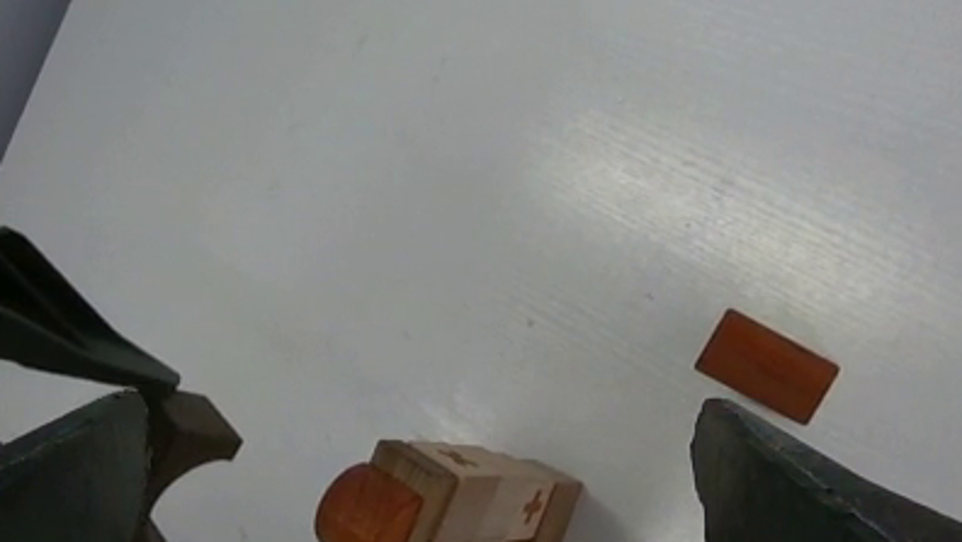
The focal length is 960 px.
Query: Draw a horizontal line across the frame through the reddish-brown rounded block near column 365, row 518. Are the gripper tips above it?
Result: yes
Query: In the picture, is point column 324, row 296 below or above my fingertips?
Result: above
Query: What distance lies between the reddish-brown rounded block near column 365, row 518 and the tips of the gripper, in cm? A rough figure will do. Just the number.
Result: 20
